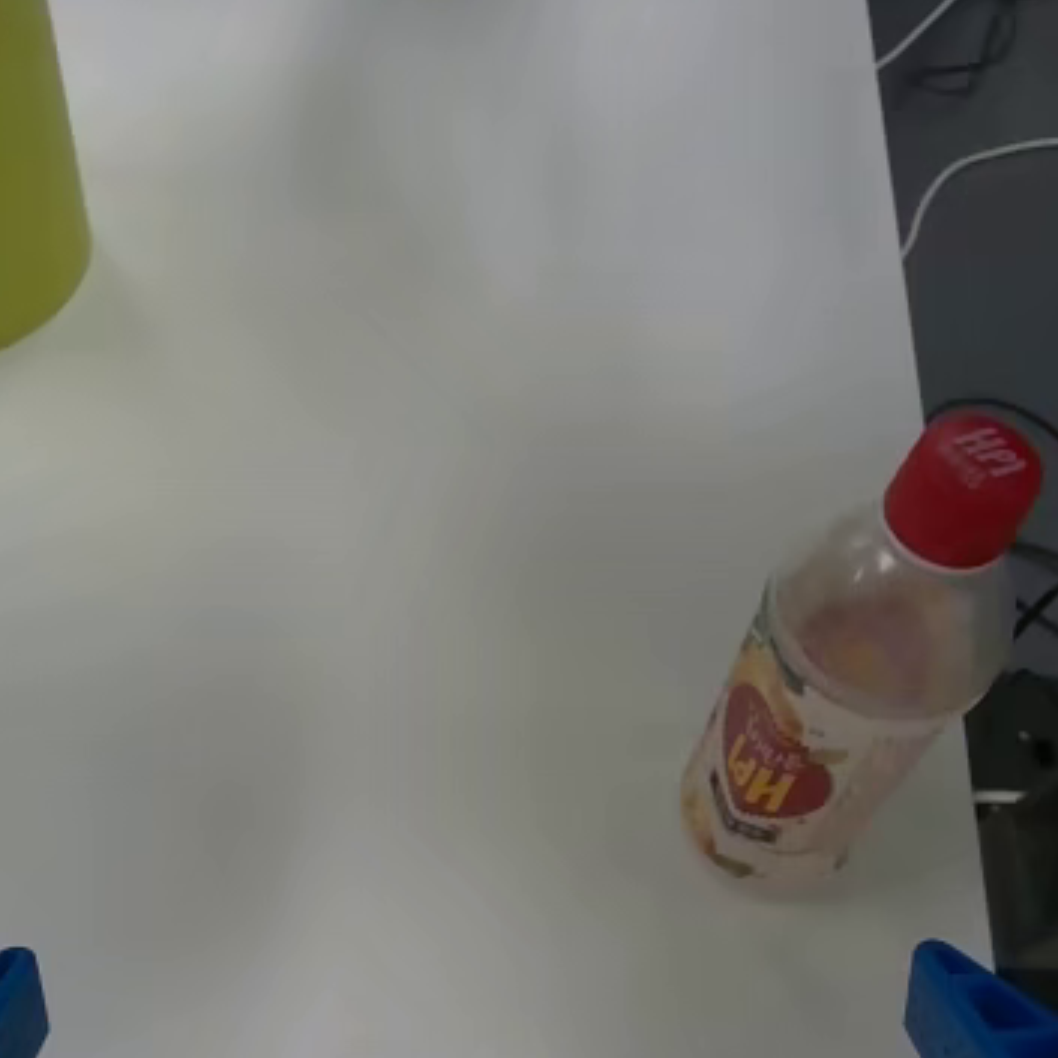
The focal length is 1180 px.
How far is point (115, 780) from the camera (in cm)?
45.2
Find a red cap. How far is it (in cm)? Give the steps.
Position in the image: (966, 490)
Edge pixels: (924, 559), (1000, 423)
Size in pixels = sqrt((1000 - 924)^2 + (559 - 423)^2) = 156 px
True size: about 3.7 cm
Depth = focal length * true size / size in pixels = 1180 * 3.7 / 156 = 28.0 cm
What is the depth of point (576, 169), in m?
0.661
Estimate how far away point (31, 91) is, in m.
0.504
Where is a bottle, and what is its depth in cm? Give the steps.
Position in the image: (840, 675)
Edge pixels: (778, 574), (950, 718)
Size in pixels = sqrt((950 - 778)^2 + (718 - 574)^2) = 224 px
True size: about 6.0 cm
Depth = focal length * true size / size in pixels = 1180 * 6.0 / 224 = 31.6 cm
